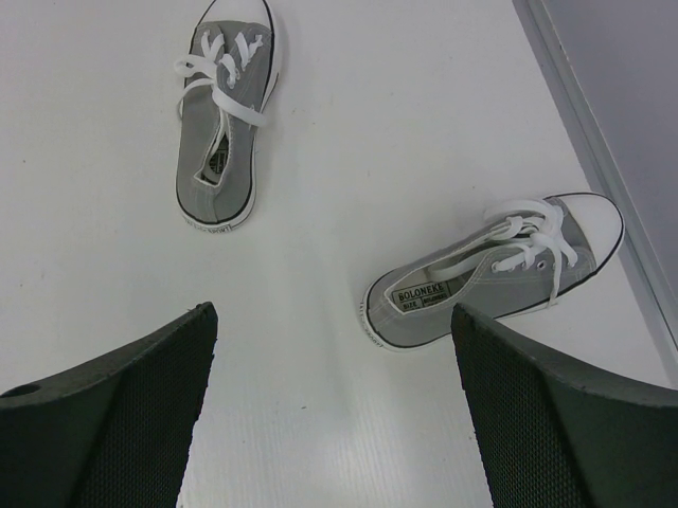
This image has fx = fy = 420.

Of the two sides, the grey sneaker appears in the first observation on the right.
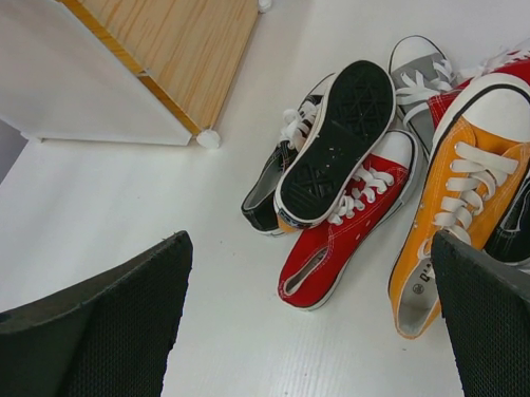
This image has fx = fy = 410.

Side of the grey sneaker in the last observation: right.
